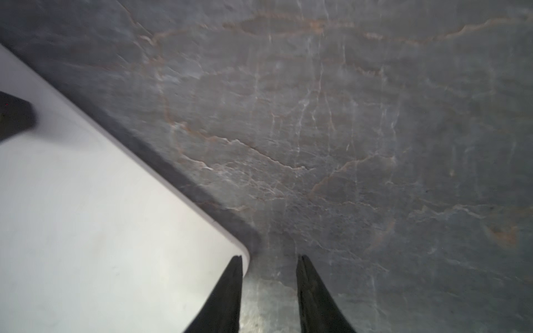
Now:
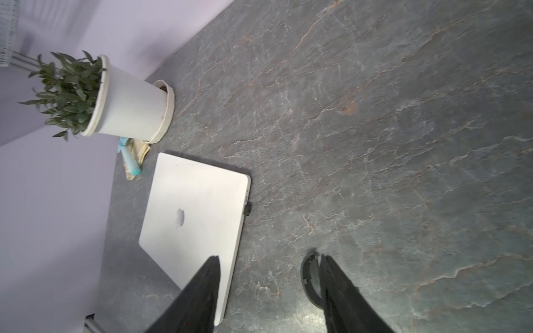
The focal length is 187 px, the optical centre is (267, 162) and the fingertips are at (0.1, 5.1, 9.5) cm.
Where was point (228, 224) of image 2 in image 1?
out of view
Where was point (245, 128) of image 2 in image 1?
[269, 124]
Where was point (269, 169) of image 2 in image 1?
[301, 256]
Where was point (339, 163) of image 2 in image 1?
[454, 328]
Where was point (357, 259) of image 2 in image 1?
out of view
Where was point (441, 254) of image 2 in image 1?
out of view
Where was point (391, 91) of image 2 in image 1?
out of view
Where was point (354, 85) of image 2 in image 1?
[527, 200]
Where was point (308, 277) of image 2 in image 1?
out of view
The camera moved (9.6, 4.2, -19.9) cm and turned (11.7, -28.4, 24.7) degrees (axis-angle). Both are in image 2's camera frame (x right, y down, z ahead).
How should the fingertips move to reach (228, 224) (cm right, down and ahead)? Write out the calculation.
In image 1: out of view, so can't triangulate
Depth by eye ~ 29.4 cm
Right of the camera ~ -6.1 cm
Down from the camera ~ 9.2 cm
From the fingertips = (right, down, depth) - fingertips = (-6.1, 9.2, 29.4) - (0.1, 5.1, 9.5) = (-6.2, 4.1, 19.9) cm
Would the fingertips close on that exact spot? no
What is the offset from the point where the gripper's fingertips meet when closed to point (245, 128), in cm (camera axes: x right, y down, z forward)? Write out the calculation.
In image 1: (269, 124)
Lens distortion: small
Corrected for the turn = (269, 124) rotated by (-11.7, 28.4, -24.7) degrees = (356, 142)
Shift in x = 356 - 245 = 111 px
Pixels from centre = 356 - 267 = 89 px
Depth = (focal length * move right - pixels from centre * move ahead) / shift = (187 * 9.6 - 89 * (-19.9)) / 111 = (1795.2 - (-1771.1)) / 111 = 3566.3 / 111 = 32.1 cm
Right of the camera ~ -3.8 cm
Down from the camera ~ -5.4 cm
From the fingertips = (right, down, depth) - fingertips = (-3.8, -5.4, 32.1) - (0.1, 5.1, 9.5) = (-3.9, -10.5, 22.6) cm
Would the fingertips close on that exact spot? no
